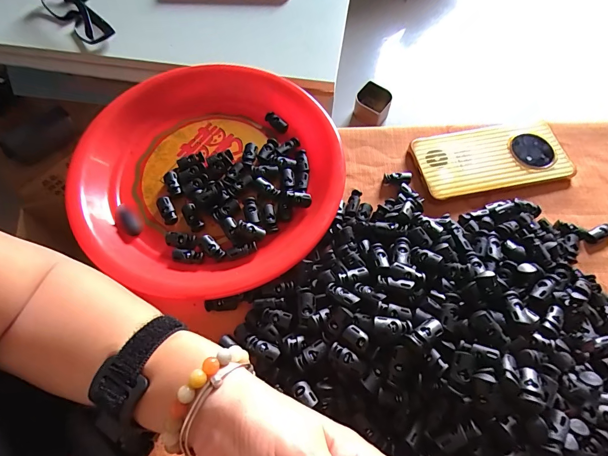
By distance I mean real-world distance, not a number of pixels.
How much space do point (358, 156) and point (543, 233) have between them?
191 mm

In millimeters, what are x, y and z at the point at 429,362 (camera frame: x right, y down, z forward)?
(85, 90, 238)

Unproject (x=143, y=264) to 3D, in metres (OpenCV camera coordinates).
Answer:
(-0.143, 0.032, 0.313)

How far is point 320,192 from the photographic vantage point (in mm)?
341

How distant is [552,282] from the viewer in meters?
0.280

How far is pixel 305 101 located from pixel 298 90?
14mm

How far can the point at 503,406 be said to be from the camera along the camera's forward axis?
22.0 cm

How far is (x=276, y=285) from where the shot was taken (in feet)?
0.984

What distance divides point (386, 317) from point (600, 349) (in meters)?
0.178

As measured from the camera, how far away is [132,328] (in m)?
0.237

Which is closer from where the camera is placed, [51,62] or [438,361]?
[438,361]

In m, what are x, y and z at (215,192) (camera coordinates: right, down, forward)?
(-0.083, -0.033, 0.330)

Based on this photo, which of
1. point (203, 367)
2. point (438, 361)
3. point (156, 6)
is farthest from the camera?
point (156, 6)

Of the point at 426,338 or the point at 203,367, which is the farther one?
the point at 426,338

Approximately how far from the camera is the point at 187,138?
0.373 meters

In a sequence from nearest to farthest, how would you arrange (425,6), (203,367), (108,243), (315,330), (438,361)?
(203,367)
(438,361)
(315,330)
(108,243)
(425,6)

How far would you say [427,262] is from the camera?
28.1 cm

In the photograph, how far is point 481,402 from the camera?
0.220 m

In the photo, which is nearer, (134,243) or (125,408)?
(125,408)

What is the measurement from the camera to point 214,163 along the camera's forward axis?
353 millimetres

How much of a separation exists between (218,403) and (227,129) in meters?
0.281

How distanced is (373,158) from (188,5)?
1.022 feet

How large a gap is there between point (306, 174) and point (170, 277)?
16.1 cm
